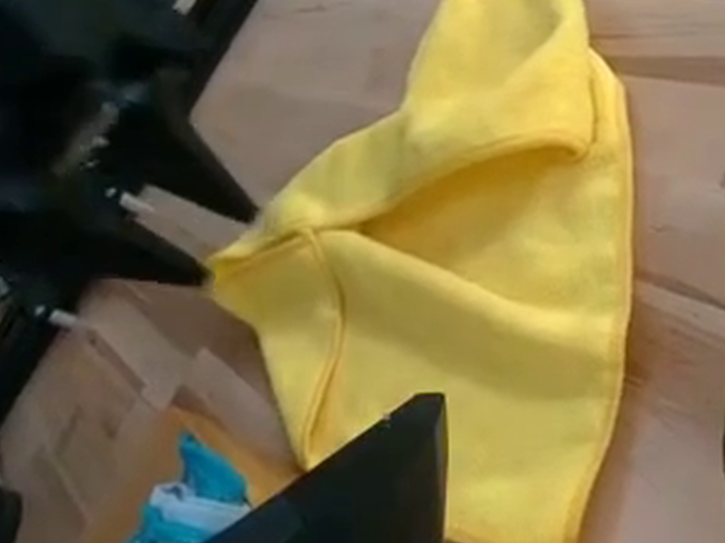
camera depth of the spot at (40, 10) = 36.6 centimetres.
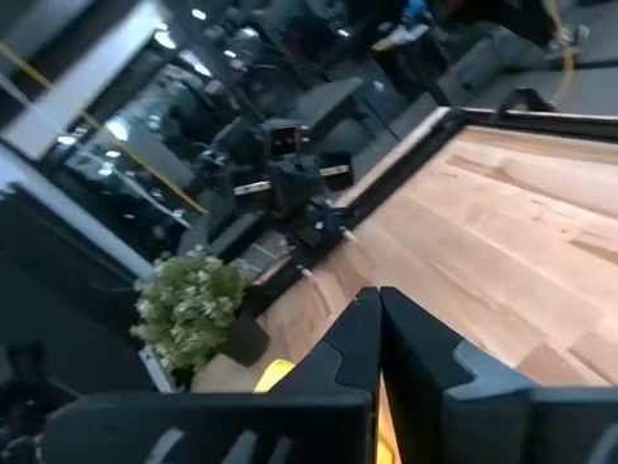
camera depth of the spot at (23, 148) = 360.3 centimetres.
